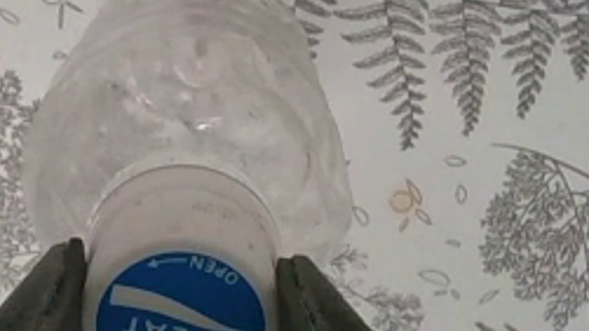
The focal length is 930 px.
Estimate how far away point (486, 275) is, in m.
0.317
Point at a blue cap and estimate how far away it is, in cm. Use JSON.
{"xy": [181, 327], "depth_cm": 10.6}
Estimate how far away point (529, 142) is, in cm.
29.8
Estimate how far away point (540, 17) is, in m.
0.282
